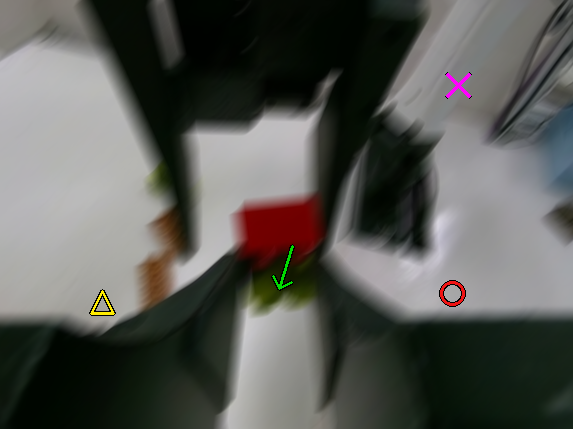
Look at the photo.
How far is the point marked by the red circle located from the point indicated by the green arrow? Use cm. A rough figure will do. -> 40 cm
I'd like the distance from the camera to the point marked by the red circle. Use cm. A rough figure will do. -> 47 cm
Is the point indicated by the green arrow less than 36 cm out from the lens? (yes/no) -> yes
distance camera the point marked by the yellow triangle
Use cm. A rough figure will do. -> 40 cm
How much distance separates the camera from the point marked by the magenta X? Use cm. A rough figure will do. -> 39 cm
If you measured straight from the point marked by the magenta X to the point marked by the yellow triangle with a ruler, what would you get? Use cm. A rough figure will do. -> 48 cm
